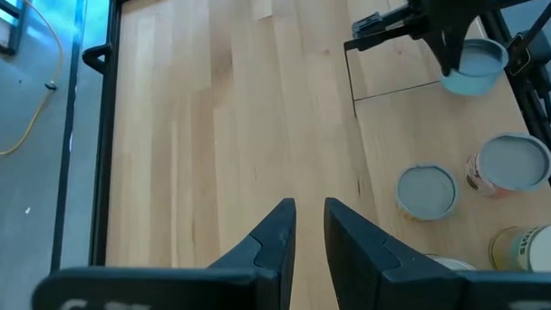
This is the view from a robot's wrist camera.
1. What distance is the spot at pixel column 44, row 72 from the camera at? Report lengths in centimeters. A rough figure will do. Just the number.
224
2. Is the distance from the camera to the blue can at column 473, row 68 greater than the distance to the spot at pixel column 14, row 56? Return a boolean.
False
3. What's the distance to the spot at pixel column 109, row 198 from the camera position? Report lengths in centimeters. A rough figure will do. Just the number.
59
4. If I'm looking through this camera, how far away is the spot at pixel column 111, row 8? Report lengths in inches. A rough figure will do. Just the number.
29
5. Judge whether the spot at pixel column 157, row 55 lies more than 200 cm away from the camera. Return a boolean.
False
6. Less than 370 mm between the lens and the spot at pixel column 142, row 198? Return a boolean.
False
